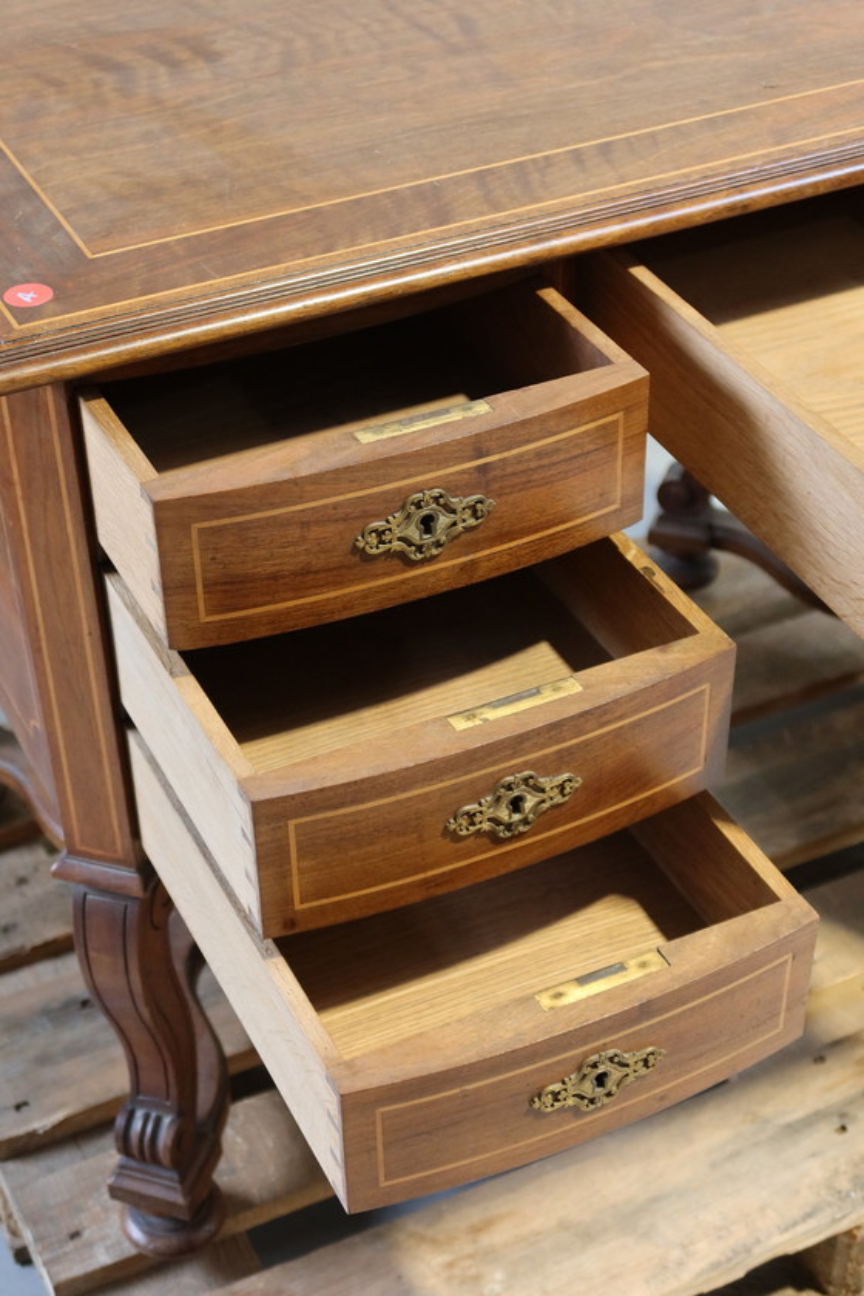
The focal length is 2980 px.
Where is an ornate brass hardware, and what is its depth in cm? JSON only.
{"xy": [425, 525], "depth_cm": 187.2}
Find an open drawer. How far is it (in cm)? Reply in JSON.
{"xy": [506, 999], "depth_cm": 202.4}
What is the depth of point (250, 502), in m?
1.80
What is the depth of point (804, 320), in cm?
213.6
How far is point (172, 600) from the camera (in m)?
1.83
